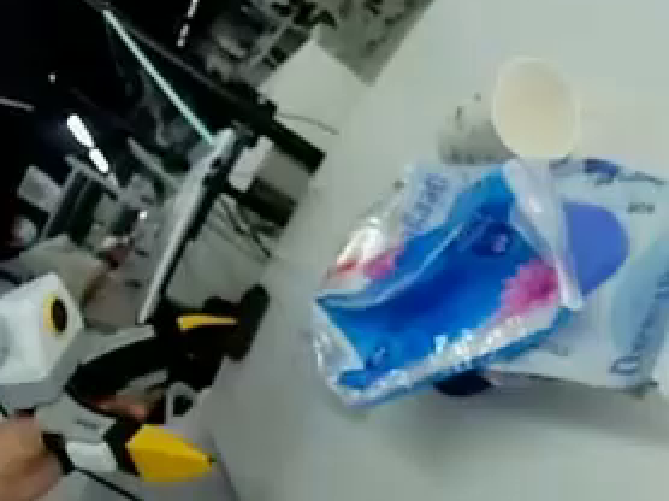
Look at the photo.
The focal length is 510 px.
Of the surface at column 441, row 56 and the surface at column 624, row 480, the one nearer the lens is the surface at column 624, row 480.
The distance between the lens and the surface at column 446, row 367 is 8 inches.
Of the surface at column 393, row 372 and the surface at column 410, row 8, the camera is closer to the surface at column 393, row 372.
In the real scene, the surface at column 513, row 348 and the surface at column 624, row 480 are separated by 3 inches, point to point.
